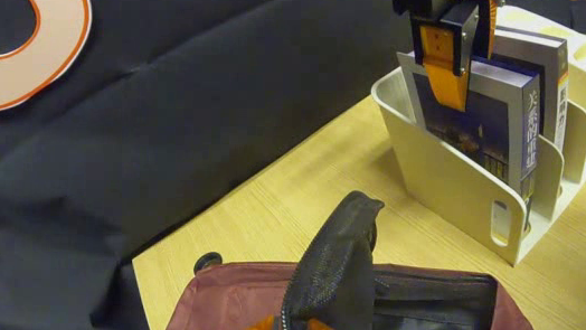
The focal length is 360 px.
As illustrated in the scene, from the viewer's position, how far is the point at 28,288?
0.43 meters

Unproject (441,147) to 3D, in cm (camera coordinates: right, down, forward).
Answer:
(15.7, -2.2, 35.6)

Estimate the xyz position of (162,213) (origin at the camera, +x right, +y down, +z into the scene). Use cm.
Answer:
(-23.4, 9.7, 60.9)

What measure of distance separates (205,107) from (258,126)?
0.369ft

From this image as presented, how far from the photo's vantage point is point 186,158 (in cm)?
57.3

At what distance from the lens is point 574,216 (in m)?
0.35

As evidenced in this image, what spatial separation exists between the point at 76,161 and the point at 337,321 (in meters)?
0.49

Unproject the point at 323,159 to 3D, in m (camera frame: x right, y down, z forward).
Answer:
(0.056, -0.012, 0.652)

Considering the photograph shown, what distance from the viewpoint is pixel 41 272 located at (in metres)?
0.47

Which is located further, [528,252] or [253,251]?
[253,251]

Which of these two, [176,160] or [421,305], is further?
[176,160]

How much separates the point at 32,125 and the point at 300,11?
451mm

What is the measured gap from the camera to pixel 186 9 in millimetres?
429

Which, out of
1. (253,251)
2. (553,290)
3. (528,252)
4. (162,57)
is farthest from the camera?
(253,251)

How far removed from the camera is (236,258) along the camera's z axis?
543mm

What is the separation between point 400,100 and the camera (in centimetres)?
45.3

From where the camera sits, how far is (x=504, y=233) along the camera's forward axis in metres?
0.34

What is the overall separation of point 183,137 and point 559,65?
0.52m

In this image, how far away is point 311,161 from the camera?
66.4 centimetres

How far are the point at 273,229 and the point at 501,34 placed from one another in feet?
1.49

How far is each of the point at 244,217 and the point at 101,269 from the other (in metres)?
0.29

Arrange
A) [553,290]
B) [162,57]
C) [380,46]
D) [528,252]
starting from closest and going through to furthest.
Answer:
[553,290] → [528,252] → [162,57] → [380,46]

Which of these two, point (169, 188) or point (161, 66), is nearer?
point (161, 66)
